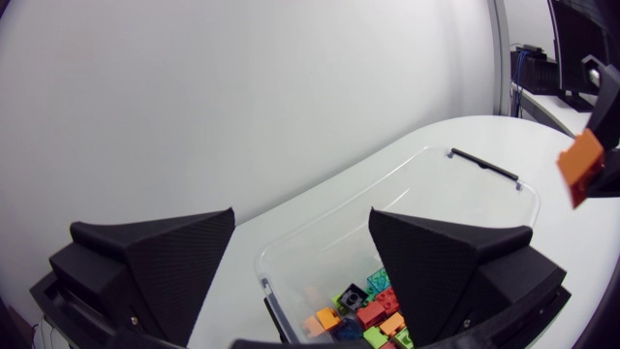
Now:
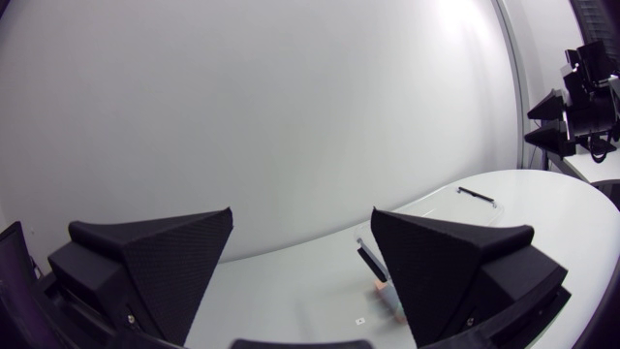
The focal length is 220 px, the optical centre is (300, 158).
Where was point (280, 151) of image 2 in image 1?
[154, 114]
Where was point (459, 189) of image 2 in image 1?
[451, 152]
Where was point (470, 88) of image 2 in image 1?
[432, 14]
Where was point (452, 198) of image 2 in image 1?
[441, 164]
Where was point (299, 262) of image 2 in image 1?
hidden
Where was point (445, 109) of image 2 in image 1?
[401, 34]
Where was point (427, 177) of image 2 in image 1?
[382, 125]
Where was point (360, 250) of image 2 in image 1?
[267, 306]
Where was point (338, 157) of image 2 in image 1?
[243, 108]
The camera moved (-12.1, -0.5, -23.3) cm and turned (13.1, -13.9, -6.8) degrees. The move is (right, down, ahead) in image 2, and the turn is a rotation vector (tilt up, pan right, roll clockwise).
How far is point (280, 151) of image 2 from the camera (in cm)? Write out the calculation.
In image 1: (154, 114)
Lens distortion: too large to triangulate
Depth by eye ~ 65.4 cm
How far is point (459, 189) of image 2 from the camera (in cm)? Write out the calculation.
In image 1: (451, 152)
Lens distortion: too large to triangulate
Depth by eye ~ 40.7 cm
